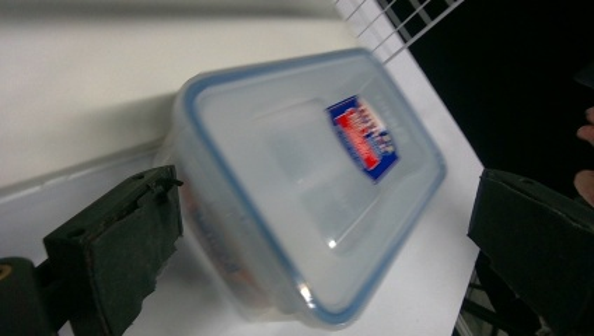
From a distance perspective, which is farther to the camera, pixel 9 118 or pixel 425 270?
pixel 425 270

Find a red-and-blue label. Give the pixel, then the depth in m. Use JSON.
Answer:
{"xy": [363, 137], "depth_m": 0.184}

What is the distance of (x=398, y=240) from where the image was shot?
0.165 m

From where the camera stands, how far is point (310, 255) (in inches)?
4.89

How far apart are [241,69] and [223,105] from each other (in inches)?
1.06

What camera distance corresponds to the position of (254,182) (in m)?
0.123

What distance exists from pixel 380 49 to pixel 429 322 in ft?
1.172

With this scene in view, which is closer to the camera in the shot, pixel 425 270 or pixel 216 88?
pixel 216 88

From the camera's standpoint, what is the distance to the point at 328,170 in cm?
15.4

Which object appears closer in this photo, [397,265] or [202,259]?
[202,259]

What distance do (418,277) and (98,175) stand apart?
0.259m

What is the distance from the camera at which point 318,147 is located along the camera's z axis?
0.513 feet

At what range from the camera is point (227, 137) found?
0.125 metres

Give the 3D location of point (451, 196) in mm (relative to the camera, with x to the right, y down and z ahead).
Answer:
(195, 36, 383)

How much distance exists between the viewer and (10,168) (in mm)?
121

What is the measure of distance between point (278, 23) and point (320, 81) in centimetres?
13.6

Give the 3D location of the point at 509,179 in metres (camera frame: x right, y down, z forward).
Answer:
(0.057, 0.003, 0.081)

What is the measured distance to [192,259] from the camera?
16.1cm
